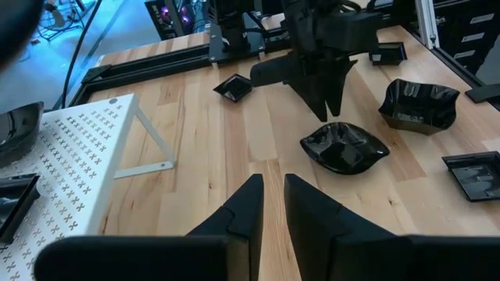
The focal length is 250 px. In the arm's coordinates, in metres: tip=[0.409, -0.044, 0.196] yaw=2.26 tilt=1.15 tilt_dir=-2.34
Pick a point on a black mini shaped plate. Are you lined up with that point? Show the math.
Black mini shaped plate: pixel (344, 148)
Where the gripper would land, going straight down: below the image
Offset right in the image: about 0.072 m
Offset up in the image: about 0.161 m
Image right, in the arm's axes = (cos(yaw), sin(yaw)) = (cos(2.26), sin(2.26)) = (-0.636, 0.772)
Image up, in the arm's axes = (-sin(yaw), cos(yaw)) = (-0.772, -0.636)
Move = offset right * image right + offset up * image up = 0.072 * (-0.636, 0.772) + 0.161 * (-0.772, -0.636) = (-0.170, -0.047) m
Target = tip + move = (0.409, -0.044) + (-0.170, -0.047) = (0.239, -0.091) m
Length of the move = sqrt((-0.170)^2 + (-0.047)^2) = 0.176 m
Lined up (within 0.02 m)? 0.176 >= 0.02, so no
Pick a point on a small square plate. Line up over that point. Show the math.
Small square plate: pixel (474, 168)
Where the gripper would land, going straight down: below the image
Offset right in the image: about 0.216 m
Offset up in the image: about 0.128 m
Image right, in the arm's axes = (cos(yaw), sin(yaw)) = (cos(2.26), sin(2.26)) = (-0.636, 0.772)
Image up, in the arm's axes = (-sin(yaw), cos(yaw)) = (-0.772, -0.636)
Move = offset right * image right + offset up * image up = 0.216 * (-0.636, 0.772) + 0.128 * (-0.772, -0.636) = (-0.236, 0.085) m
Target = tip + move = (0.409, -0.044) + (-0.236, 0.085) = (0.173, 0.041) m
Length of the move = sqrt((-0.236)^2 + 0.085^2) = 0.251 m
Lined up before the move (within 0.02 m)? 0.251 >= 0.02, so no
